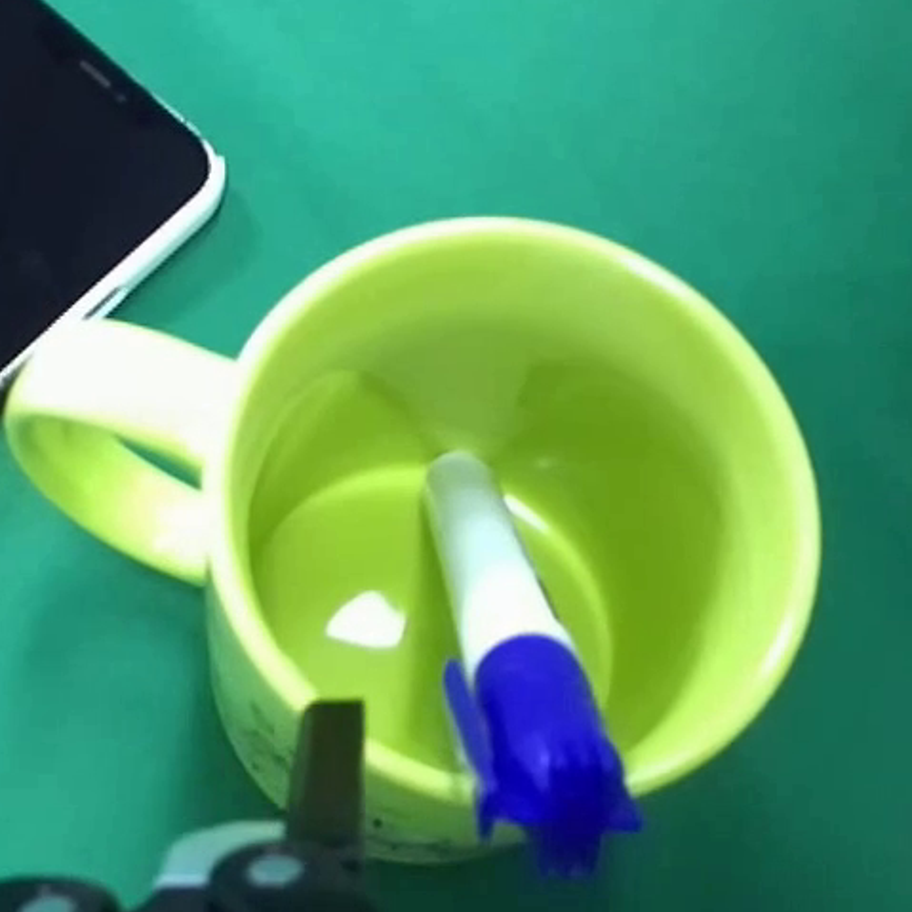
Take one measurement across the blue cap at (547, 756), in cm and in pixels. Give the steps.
True size ≈ 1.6 cm
Opposite edges: (477, 780), (608, 736)
Size in the image = √((608 - 477)² + (780 - 736)²) = 138 px
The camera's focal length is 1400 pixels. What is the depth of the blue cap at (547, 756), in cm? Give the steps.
Distance = focal length × true size / size in the image = 1400 × 1.6 / 138 = 16.2 cm
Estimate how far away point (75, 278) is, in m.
0.283
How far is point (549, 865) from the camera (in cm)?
15.9
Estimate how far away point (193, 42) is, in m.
0.306
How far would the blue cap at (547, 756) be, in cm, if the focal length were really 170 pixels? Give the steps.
Distance = focal length × true size / size in the image = 170 × 1.6 / 138 = 2.0 cm
